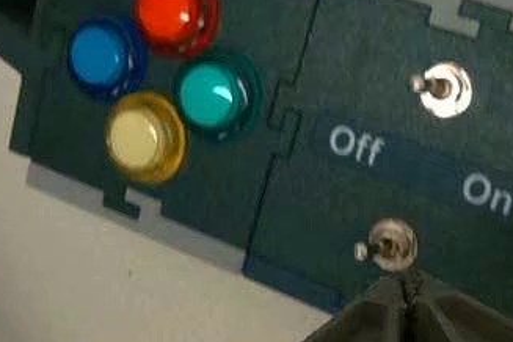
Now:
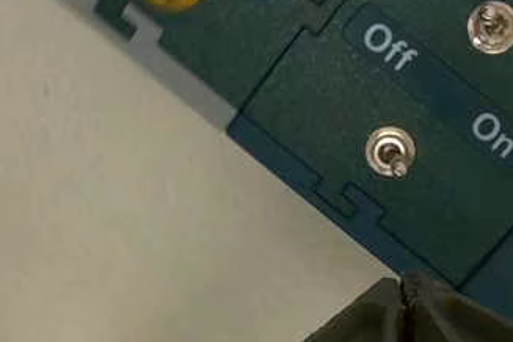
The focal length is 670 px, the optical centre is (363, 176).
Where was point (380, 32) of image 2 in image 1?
[342, 134]
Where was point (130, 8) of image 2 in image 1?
[130, 191]
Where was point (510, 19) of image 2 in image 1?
[458, 76]
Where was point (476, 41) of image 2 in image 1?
[434, 110]
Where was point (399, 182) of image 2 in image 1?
[413, 272]
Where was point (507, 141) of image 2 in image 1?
[504, 196]
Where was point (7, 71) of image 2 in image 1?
[93, 268]
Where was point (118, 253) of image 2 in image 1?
out of view
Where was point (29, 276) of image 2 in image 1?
out of view
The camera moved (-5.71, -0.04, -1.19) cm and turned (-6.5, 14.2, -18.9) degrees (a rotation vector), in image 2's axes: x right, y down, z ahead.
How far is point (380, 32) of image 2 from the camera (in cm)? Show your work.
Match in image 1: (342, 134)
Lens distortion: small
With the camera's turn undone = (342, 134) rotated by (6.5, -14.2, 18.9) degrees = (201, 22)
Parallax in x = 201 - 380 = -179 px
Pixels from centre = 201 - 363 = -162 px
Depth = (focal length × move right - pixels from centre × move ahead) / parallax = (670 × (-5.71) - (-162) × (-1.19)) / (-179) = (-3825.7 - 192.78) / (-179) = -4018.48 / (-179) = 22.4 cm
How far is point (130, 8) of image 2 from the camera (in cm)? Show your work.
Match in image 1: (130, 191)
Lens distortion: small
With the camera's turn undone = (130, 191) rotated by (6.5, -14.2, 18.9) degrees = (-57, -4)
Parallax in x = -57 - 130 = -187 px
Pixels from centre = -57 - 363 = -420 px
Depth = (focal length × move right - pixels from centre × move ahead) / parallax = (670 × (-5.71) - (-420) × (-1.19)) / (-187) = (-3825.7 - 499.8) / (-187) = -4325.5 / (-187) = 23.1 cm
